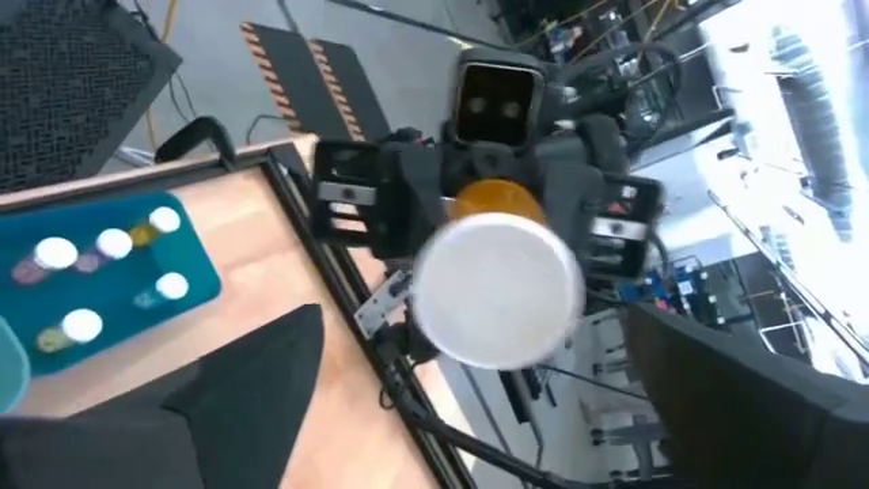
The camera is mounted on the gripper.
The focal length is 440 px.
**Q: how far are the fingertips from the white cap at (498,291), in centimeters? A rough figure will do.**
1 cm

